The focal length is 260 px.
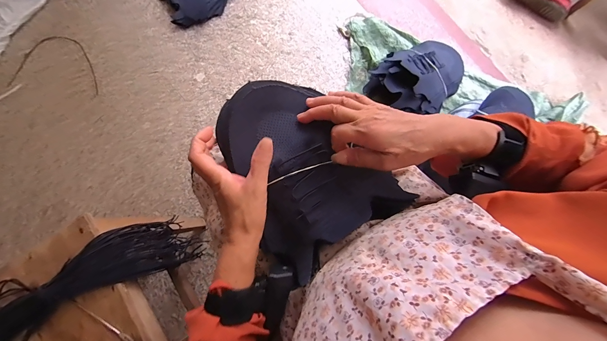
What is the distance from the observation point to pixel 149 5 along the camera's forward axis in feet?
3.311

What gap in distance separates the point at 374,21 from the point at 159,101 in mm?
800

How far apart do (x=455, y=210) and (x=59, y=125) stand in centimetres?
123.3

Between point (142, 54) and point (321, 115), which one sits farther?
point (142, 54)

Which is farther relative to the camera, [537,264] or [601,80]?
[601,80]

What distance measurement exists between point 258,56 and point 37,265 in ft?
2.636

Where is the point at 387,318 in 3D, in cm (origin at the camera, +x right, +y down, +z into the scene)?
(6.1, 10.8, 19.1)

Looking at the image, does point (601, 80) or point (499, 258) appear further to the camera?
point (601, 80)

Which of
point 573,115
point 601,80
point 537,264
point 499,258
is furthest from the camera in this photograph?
point 601,80

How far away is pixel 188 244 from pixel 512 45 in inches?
48.96

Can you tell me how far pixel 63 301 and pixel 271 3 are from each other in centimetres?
103.4

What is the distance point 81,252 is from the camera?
429 mm

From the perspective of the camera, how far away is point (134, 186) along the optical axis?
883 mm

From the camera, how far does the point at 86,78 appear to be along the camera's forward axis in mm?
960

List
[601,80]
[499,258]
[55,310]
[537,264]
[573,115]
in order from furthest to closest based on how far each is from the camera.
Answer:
1. [601,80]
2. [573,115]
3. [55,310]
4. [499,258]
5. [537,264]

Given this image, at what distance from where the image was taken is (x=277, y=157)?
1.086 feet

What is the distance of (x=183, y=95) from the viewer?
92.6 cm

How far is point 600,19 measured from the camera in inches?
39.93

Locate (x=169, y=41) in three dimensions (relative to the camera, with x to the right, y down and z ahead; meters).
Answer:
(-0.498, -0.481, 0.974)

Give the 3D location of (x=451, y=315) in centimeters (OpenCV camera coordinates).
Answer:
(9.8, 9.6, 17.4)

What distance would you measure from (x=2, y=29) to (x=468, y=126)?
159.3cm

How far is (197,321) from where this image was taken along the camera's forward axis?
268mm

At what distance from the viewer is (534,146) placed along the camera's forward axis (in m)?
0.292
